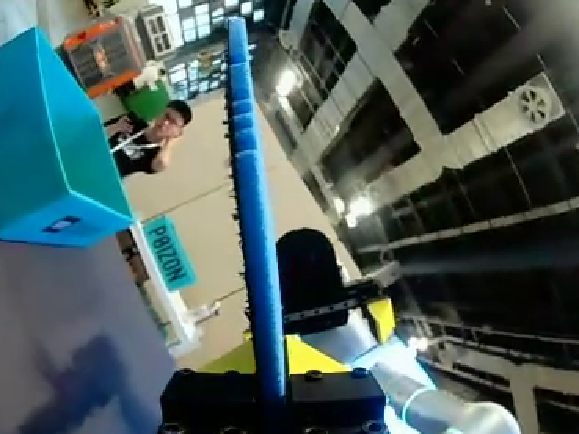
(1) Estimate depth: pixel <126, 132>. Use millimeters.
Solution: 1837 millimeters
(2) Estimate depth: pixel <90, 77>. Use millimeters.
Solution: 2886 millimeters
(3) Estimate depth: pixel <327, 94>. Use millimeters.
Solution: 7084 millimeters
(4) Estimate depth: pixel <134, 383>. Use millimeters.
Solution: 563 millimeters
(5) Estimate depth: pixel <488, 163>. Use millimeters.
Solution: 4639 millimeters
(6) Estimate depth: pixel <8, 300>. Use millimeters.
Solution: 291 millimeters
